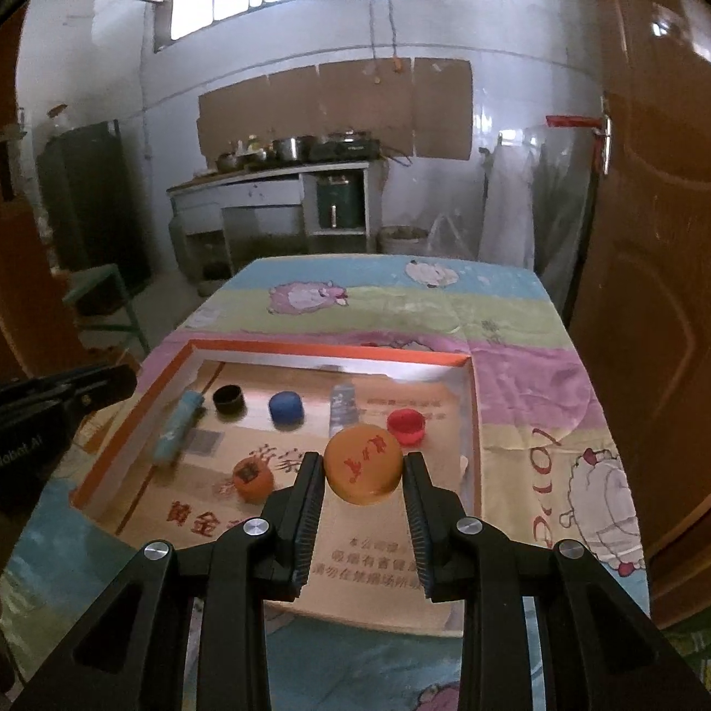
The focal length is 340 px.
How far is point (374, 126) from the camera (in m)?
1.592
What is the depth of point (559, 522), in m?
0.200
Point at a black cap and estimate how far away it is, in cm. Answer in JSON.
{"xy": [228, 400], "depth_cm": 30.1}
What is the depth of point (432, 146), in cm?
161.7
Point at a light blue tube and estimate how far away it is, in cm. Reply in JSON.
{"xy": [176, 424], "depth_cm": 26.8}
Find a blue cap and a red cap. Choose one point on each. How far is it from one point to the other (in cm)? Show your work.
Blue cap: pixel (286, 408), depth ≈ 28.2 cm
Red cap: pixel (406, 427), depth ≈ 25.8 cm
Gap across the image ≈ 10.0 cm
Depth gap = 28.2 − 25.8 = 2.4 cm
Straight-line distance = √(gap across the image² + depth gap²) = √(10.0² + 2.4²) = 10.3 cm
